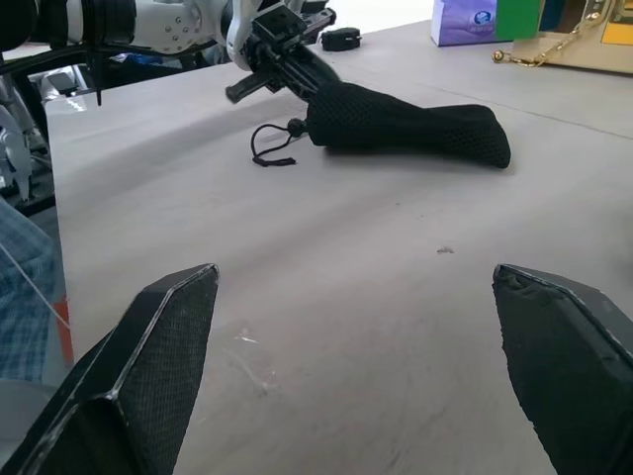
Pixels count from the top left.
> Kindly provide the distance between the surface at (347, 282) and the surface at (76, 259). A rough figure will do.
The 3D distance between the surface at (347, 282) and the surface at (76, 259) comes to 0.17 m.
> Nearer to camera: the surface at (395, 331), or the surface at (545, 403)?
In the comparison between the surface at (395, 331) and the surface at (545, 403), the closer to the camera is the surface at (545, 403).
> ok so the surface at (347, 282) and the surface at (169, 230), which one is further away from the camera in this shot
Depth comparison of the surface at (347, 282) and the surface at (169, 230): the farther is the surface at (169, 230).
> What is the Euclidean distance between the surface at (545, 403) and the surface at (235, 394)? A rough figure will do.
The straight-line distance between the surface at (545, 403) and the surface at (235, 394) is 0.11 m.
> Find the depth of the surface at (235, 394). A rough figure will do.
Looking through the camera, the surface at (235, 394) is about 0.15 m away.
